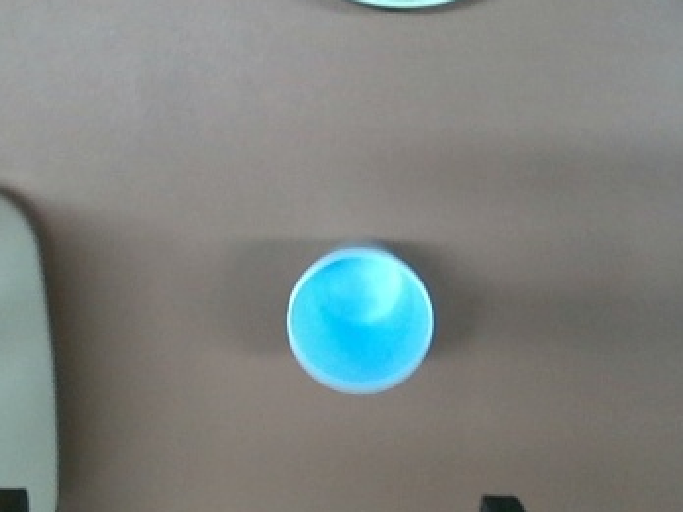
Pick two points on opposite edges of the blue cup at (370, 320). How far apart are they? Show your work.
Physical span ≈ 8.2 cm
Endpoints: (287, 320), (432, 320)
Span in the image = 432 − 287 = 145 px
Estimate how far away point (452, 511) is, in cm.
51.2
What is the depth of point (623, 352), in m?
0.482
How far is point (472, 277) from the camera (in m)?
0.479
